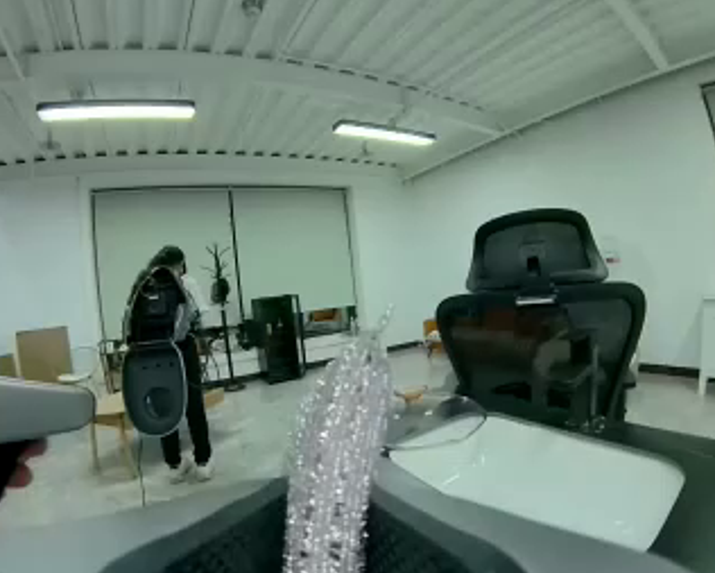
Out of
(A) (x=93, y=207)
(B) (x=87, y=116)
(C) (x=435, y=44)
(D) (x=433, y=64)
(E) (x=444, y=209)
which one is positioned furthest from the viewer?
(E) (x=444, y=209)

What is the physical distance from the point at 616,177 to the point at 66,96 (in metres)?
4.868

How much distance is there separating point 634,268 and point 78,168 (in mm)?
5925

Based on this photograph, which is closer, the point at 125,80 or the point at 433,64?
the point at 125,80

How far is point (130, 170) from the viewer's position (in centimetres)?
348.4

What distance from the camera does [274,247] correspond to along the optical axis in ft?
14.485

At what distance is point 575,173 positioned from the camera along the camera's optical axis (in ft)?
10.546

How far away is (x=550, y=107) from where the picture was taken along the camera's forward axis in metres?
3.240

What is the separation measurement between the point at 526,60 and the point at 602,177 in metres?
1.350

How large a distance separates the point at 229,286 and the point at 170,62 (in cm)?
264.4

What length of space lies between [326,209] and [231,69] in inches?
104.89

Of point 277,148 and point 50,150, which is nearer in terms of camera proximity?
point 50,150

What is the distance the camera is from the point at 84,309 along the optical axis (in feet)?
10.476

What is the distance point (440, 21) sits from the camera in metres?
2.152

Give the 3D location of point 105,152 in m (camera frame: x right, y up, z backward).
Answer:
(-2.822, 1.576, -3.188)

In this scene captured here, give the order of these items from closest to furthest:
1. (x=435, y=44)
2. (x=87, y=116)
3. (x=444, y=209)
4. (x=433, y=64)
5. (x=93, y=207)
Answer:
(x=87, y=116)
(x=435, y=44)
(x=433, y=64)
(x=93, y=207)
(x=444, y=209)

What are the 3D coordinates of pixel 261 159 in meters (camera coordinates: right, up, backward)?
(-1.232, 1.671, -4.237)

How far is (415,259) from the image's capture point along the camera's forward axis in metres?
5.337

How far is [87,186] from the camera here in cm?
324.6

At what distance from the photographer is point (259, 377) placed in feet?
12.962

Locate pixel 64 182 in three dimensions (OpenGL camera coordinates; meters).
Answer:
(-3.358, 1.281, -3.103)

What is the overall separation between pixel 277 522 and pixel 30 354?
4.369 m

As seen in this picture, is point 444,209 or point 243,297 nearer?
point 243,297
